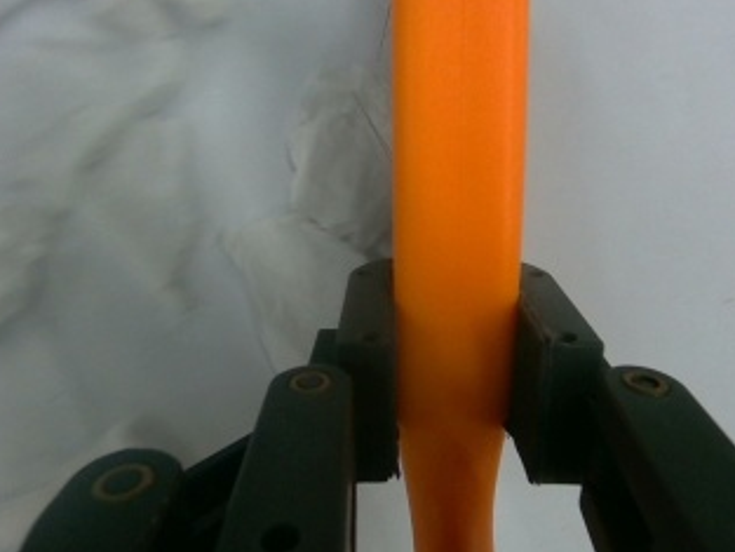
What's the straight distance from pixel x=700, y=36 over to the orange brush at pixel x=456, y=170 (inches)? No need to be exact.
6 inches
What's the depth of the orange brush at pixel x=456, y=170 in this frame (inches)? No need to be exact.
3 inches
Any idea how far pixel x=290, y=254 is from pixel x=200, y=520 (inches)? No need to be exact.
4 inches
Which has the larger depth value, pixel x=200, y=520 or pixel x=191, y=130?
pixel x=191, y=130
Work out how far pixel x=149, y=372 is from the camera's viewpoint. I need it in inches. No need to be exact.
6 inches
